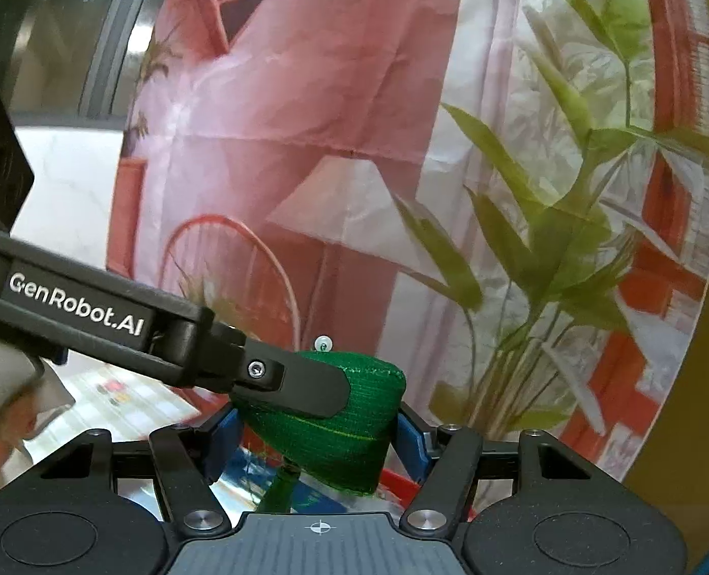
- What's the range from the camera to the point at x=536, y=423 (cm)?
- 43.4 cm.
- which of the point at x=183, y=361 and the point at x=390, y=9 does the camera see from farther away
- The point at x=390, y=9.
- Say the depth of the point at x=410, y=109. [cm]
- 45.8 cm.
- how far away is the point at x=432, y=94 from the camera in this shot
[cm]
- 44.2 cm.
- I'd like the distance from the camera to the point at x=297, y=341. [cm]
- 56.8 cm.
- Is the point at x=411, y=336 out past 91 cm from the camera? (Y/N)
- N.
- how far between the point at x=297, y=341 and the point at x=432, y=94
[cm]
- 40.3 cm.
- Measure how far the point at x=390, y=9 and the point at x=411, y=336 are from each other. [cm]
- 48.5 cm.
